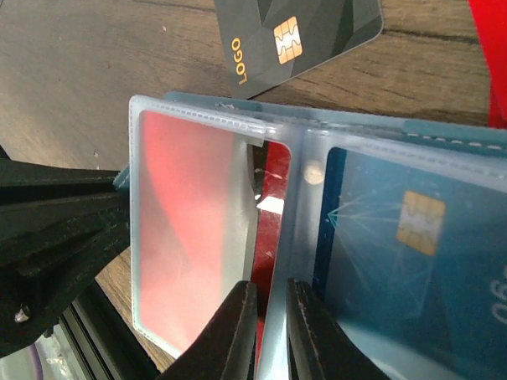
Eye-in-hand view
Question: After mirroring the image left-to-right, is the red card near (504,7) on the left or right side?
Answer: Left.

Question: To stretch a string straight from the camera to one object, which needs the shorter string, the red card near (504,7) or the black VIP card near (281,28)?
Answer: The red card.

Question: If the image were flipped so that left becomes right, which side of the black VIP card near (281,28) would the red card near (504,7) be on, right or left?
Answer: Left.

